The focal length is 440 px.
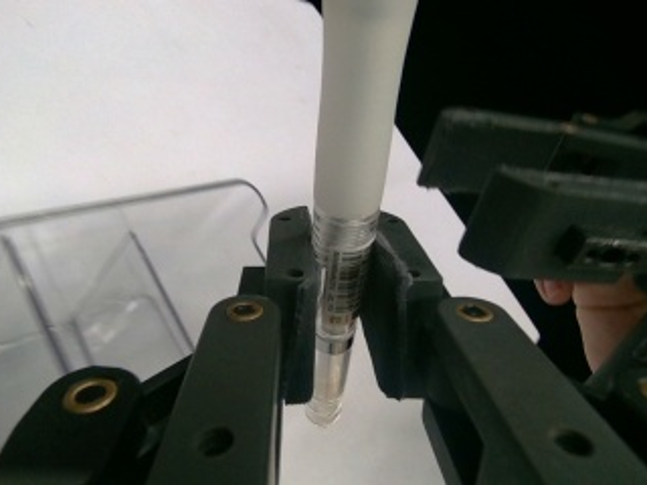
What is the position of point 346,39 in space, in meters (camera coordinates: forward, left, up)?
(0.069, -0.004, 0.032)

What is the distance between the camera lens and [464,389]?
0.06m

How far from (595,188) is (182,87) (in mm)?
297

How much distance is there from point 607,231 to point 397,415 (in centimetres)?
23.4

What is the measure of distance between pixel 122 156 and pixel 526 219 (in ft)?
0.77

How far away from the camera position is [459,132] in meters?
0.13

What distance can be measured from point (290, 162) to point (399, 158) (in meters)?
0.19

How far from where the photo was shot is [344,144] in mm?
79

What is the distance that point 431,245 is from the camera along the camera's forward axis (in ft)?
1.50

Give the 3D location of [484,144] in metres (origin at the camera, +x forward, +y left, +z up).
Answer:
(0.135, -0.049, 0.030)

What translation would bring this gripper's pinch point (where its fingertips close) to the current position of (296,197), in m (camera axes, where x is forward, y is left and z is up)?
(0.237, 0.027, 0.038)

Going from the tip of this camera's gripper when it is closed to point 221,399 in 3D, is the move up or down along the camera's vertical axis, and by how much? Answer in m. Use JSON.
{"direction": "down", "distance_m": 0.018}

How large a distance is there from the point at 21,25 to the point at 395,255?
290 mm

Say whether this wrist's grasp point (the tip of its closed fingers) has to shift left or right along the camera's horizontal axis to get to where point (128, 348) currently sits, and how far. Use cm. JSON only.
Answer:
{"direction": "left", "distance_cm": 9.8}

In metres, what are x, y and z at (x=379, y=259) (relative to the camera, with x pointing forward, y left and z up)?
(0.096, -0.012, -0.004)

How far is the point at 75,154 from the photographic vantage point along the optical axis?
0.778 ft

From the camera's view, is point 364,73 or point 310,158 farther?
point 310,158

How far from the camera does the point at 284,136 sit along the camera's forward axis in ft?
1.25

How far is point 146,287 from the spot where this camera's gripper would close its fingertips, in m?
0.15

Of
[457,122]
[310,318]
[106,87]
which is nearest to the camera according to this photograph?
[310,318]

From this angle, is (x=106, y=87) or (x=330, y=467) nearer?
(x=330, y=467)

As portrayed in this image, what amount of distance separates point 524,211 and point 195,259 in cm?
19.8

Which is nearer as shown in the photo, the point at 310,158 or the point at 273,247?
the point at 273,247

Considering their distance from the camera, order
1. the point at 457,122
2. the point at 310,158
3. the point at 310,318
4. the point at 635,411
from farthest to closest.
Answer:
the point at 310,158, the point at 457,122, the point at 310,318, the point at 635,411

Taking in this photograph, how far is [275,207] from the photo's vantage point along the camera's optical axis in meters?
0.33

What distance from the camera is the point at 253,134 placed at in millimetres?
352

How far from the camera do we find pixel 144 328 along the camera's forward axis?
0.21 metres
